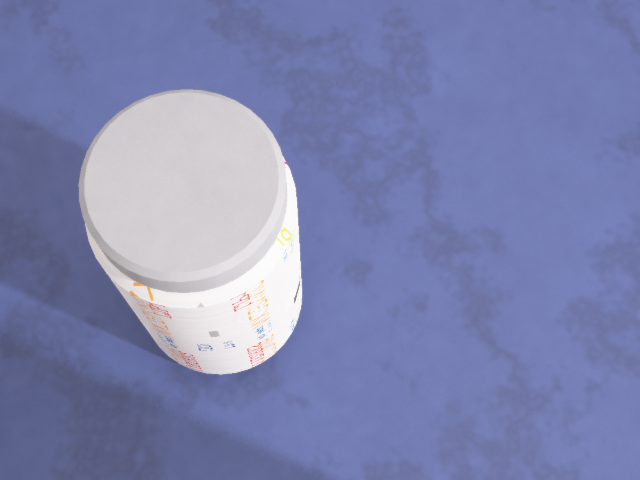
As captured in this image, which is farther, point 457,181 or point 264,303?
point 457,181

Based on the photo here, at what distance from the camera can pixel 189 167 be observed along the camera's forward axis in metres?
0.265

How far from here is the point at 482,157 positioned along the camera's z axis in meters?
0.400

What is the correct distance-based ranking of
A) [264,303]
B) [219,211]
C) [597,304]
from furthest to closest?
[597,304] > [264,303] > [219,211]

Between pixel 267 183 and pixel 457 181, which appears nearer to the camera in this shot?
pixel 267 183

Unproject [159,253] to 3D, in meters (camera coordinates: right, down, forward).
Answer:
(-0.043, 0.004, 0.257)

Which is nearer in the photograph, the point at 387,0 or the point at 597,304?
the point at 597,304

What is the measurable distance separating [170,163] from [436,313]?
0.152 metres

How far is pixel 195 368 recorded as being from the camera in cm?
36.0

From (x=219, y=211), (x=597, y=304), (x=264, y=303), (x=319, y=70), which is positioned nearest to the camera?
(x=219, y=211)

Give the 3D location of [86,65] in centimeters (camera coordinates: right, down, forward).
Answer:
(-10.0, -7.5, 41.4)

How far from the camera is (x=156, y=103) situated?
27.1 centimetres

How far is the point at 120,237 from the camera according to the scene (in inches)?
10.16

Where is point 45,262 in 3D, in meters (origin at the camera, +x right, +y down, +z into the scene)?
(-0.110, 0.009, 0.385)

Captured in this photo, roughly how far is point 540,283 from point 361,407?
0.286 ft

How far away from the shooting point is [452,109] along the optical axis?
1.337ft

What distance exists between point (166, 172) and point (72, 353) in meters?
0.137

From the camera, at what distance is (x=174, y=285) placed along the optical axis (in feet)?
0.852

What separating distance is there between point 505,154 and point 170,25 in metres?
0.155

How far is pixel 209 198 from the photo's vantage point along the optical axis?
262mm

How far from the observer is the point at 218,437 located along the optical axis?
1.191 feet

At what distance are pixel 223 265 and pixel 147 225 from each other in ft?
0.077

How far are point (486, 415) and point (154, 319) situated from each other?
0.459 ft
